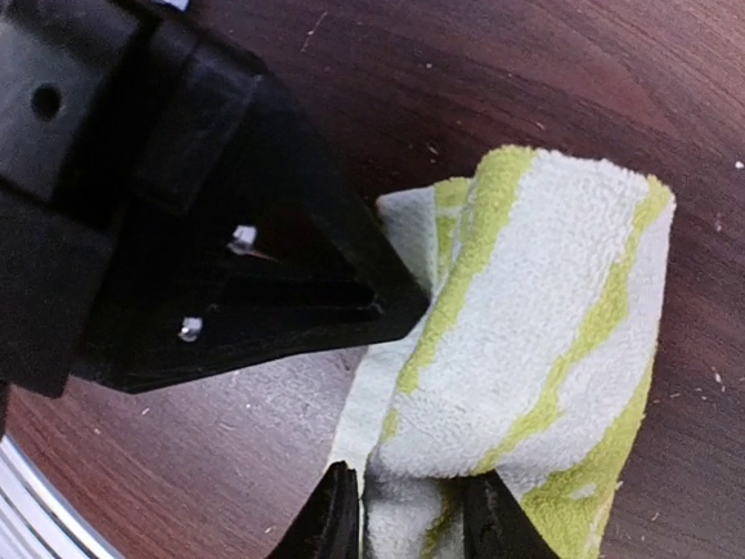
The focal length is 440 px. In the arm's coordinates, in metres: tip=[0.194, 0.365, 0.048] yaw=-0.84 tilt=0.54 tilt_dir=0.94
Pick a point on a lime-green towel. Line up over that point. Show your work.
Lime-green towel: pixel (551, 289)
Going straight down, the gripper lands at: (409, 481)
Error right in the picture ≈ 0.028 m
Error up in the picture ≈ 0.045 m
Picture right, in the arm's axes = (cos(yaw), sin(yaw)) = (cos(-0.84), sin(-0.84)) = (0.667, -0.745)
Picture up, in the arm's axes = (-sin(yaw), cos(yaw)) = (0.745, 0.667)
Move = error right * picture right + error up * picture up = 0.028 * (0.667, -0.745) + 0.045 * (0.745, 0.667) = (0.052, 0.009) m
Goal = tip + move = (0.194, 0.365) + (0.052, 0.009) = (0.246, 0.374) m
Length of the move = sqrt(0.052^2 + 0.009^2) = 0.053 m
Lined up before moving (within 0.02 m)? 0.053 >= 0.02, so no
